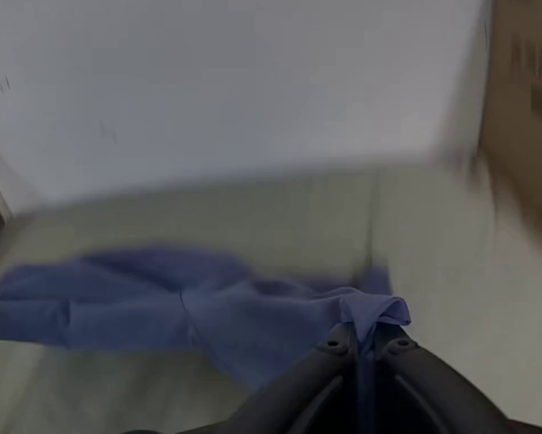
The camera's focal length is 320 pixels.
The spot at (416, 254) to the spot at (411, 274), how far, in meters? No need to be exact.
0.04 meters
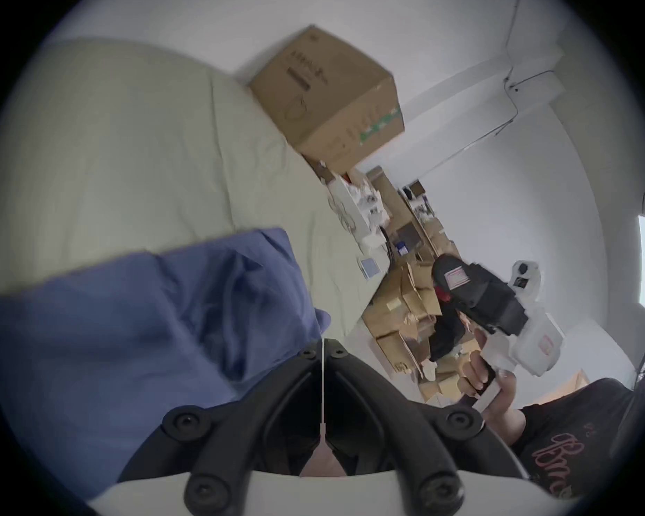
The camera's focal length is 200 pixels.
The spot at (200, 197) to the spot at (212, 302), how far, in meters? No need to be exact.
0.16 meters
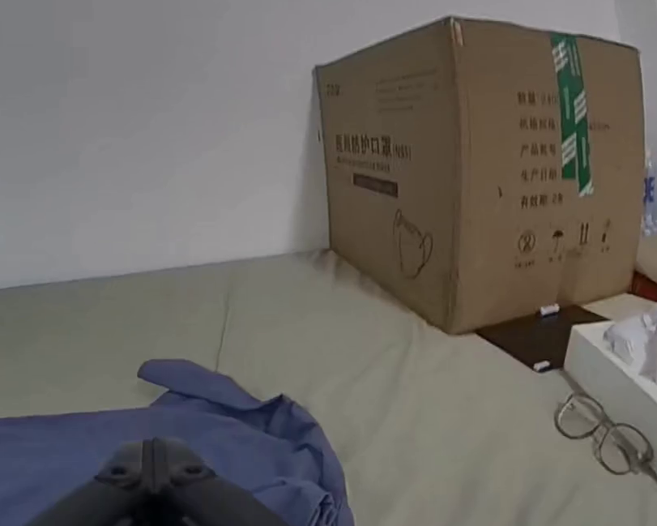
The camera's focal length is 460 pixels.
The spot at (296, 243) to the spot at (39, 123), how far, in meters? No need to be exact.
0.76 meters
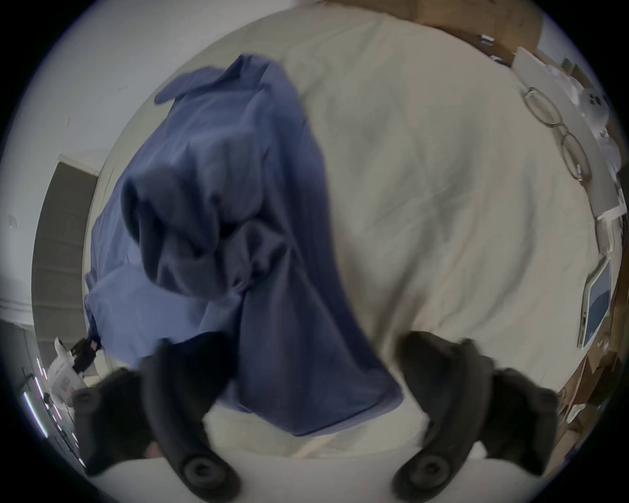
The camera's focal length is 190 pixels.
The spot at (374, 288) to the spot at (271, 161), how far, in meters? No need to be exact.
0.08 meters
